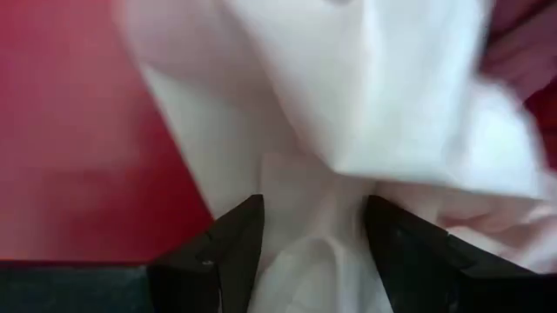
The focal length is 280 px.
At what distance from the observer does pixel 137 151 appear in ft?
0.381

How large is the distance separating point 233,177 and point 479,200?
9.5cm

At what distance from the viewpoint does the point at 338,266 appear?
99mm

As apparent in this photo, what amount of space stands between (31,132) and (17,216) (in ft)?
0.106

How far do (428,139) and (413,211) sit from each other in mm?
28

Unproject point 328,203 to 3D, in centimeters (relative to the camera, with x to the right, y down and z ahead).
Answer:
(1.8, 1.6, 10.5)

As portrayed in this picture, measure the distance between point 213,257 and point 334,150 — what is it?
58mm

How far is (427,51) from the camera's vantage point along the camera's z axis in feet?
0.316

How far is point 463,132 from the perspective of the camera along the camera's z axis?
100 millimetres

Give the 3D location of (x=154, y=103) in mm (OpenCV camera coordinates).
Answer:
(-53, -23, 117)

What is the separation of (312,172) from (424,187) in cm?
4.1

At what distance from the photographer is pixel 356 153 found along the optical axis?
99 mm

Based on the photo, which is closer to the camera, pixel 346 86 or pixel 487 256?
pixel 487 256

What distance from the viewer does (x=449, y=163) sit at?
0.097m

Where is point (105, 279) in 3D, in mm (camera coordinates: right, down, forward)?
(-22, 15, 36)

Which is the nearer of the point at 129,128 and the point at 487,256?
the point at 487,256

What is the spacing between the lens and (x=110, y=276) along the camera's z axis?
36mm

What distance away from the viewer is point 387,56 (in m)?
0.096

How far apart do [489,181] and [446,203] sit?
0.053ft

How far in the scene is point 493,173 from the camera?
0.329ft
